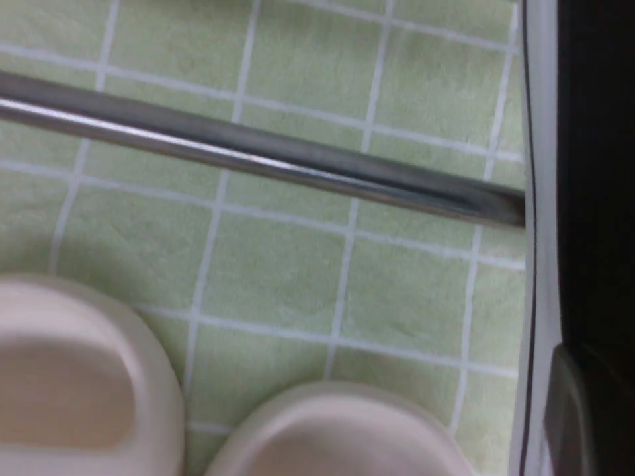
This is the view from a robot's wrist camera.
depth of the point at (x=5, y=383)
19.1 cm

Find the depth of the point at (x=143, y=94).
22.2 cm

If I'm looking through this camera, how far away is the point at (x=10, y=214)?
21.7 cm

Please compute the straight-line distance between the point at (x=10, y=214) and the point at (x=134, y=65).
6.8 cm

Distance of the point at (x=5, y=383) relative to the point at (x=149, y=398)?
4.3 cm

